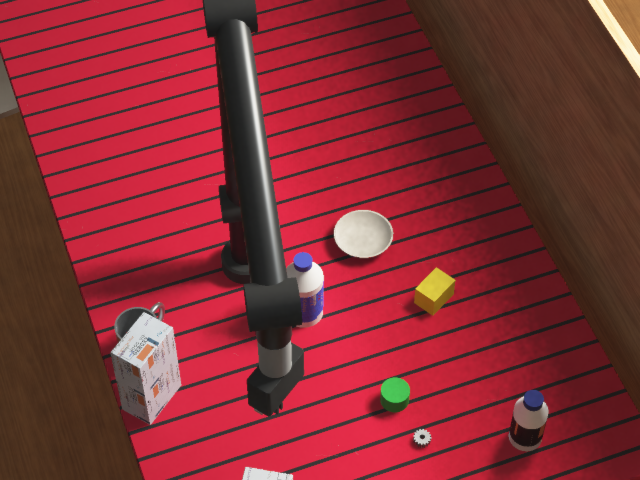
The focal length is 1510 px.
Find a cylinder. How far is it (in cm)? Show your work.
Position in the image: (395, 394)
Opposite edges: (395, 378), (395, 411)
Span in the image = 411 - 378 = 33 px
Actual span ≈ 5.2 cm
Depth = focal length × actual span / span in the image = 1510 × 5.2 / 33 = 237.9 cm
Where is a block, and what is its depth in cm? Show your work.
Position in the image: (434, 291)
Opposite edges: (419, 306), (449, 276)
Span in the image = √((449 - 419)² + (306 - 276)²) = 42 px
Actual span ≈ 7.0 cm
Depth = focal length × actual span / span in the image = 1510 × 7.0 / 42 = 251.7 cm
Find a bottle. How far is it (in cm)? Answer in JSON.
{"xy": [308, 287], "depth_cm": 240.8}
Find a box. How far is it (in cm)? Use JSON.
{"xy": [146, 368], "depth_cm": 226.8}
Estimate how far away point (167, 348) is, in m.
2.307
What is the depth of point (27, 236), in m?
3.452
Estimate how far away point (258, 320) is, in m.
1.928
